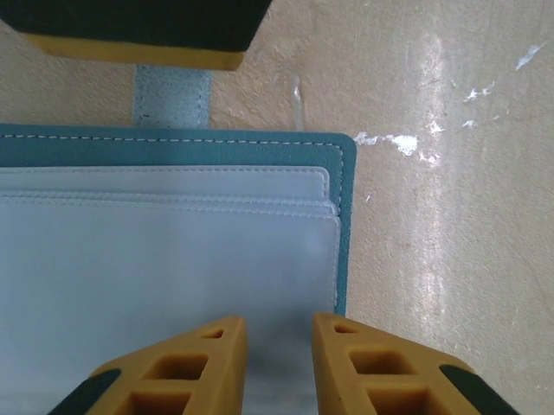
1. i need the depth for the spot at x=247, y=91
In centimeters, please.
It's 9.7 centimeters away.
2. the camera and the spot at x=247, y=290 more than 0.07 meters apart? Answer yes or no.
Yes
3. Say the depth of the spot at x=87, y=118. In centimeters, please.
9.5 centimeters, roughly.
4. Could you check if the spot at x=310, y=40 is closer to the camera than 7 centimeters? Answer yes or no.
No
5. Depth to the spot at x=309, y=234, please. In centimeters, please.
About 9.4 centimeters.
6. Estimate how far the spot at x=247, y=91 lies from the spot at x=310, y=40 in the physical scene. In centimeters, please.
~2.3 centimeters
